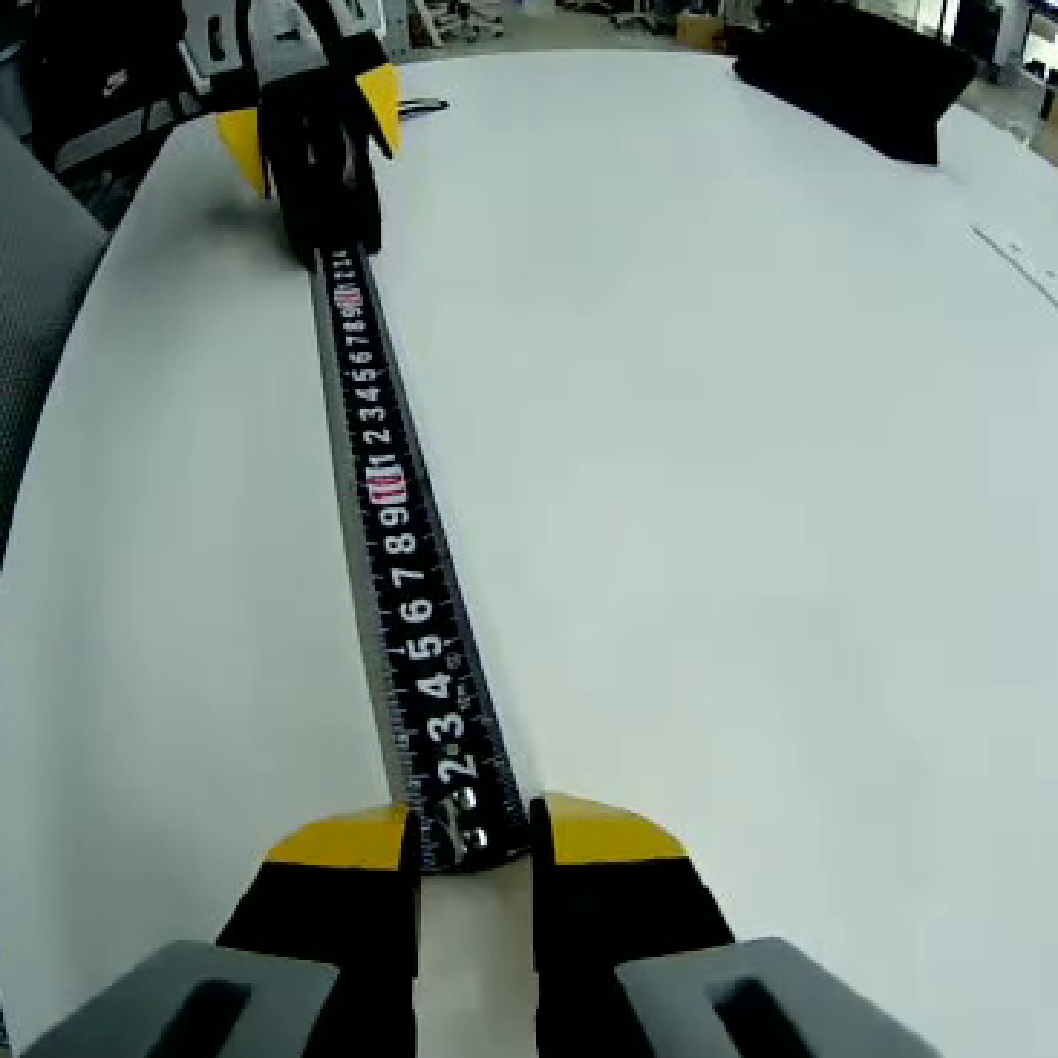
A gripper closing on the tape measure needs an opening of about 25 millimetres.
